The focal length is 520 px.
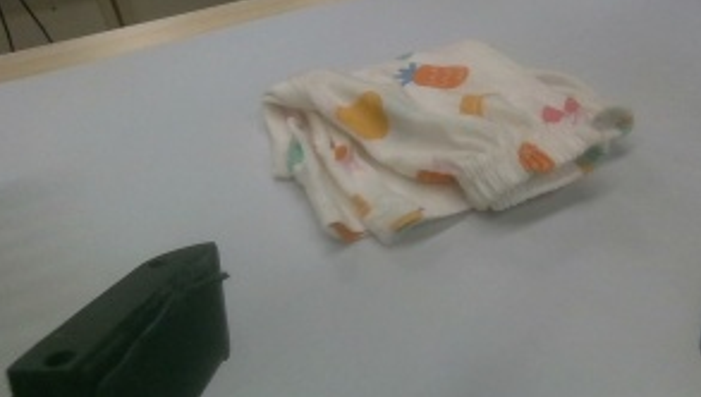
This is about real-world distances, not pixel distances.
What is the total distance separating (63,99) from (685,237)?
1.138ft

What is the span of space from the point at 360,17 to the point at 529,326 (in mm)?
296

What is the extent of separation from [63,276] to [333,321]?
0.373 feet

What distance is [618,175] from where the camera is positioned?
249 mm

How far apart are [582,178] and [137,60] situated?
11.48 inches

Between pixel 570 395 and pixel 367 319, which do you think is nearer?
pixel 570 395

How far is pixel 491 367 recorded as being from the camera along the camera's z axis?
17.4cm

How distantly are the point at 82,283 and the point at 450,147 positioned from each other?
0.538ft

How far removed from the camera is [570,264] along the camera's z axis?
0.207 m

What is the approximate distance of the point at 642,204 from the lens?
0.233 m

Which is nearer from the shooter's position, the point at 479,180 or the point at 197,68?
the point at 479,180

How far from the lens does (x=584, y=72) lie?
13.06 inches

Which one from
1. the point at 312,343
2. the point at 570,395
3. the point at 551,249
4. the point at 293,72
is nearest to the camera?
the point at 570,395

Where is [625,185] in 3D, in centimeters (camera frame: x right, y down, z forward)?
(13.6, -0.7, 24.3)

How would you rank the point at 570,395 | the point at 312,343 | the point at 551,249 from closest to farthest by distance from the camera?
the point at 570,395 < the point at 312,343 < the point at 551,249

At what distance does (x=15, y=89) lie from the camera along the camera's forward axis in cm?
34.3

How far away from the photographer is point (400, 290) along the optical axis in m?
0.203

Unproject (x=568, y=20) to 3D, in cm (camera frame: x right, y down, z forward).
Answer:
(17.0, -13.9, 39.6)

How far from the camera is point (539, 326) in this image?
185 millimetres

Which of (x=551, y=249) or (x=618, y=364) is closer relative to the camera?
(x=618, y=364)

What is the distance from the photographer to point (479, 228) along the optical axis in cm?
22.7

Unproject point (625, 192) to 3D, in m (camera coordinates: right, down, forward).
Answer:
(0.134, -0.003, 0.239)

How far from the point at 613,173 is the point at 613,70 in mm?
118
